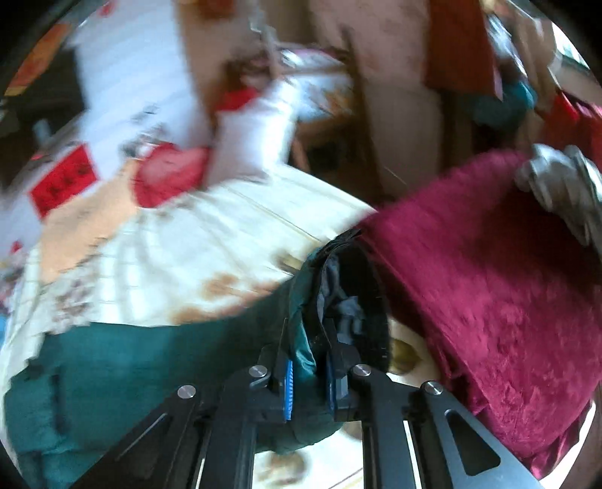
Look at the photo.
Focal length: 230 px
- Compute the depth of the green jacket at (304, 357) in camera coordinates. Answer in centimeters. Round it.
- About 9 centimeters
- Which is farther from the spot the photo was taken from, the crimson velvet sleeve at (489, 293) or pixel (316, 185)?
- Pixel (316, 185)
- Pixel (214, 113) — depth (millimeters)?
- About 895 millimeters
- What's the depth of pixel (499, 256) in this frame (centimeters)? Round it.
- About 21 centimeters
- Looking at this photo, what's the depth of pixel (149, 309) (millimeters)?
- About 289 millimeters
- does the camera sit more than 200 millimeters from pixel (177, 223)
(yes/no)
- Yes
